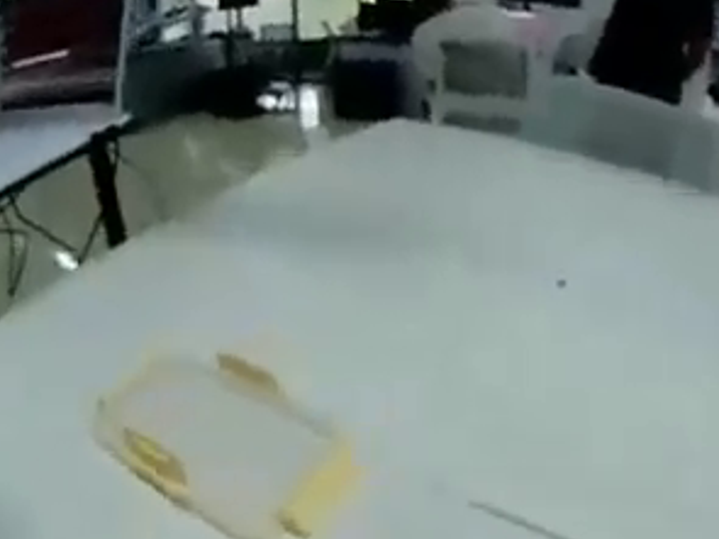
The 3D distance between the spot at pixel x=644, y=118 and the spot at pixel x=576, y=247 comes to 0.598 meters.
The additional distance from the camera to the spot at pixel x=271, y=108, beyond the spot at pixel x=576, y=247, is 4.389 meters.
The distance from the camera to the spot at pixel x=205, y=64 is 4.914 meters.
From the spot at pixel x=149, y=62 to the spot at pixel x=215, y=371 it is 5.147 meters.
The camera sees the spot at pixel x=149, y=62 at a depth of 4.611 meters.
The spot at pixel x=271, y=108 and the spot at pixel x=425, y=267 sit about 4.825 meters from each other.
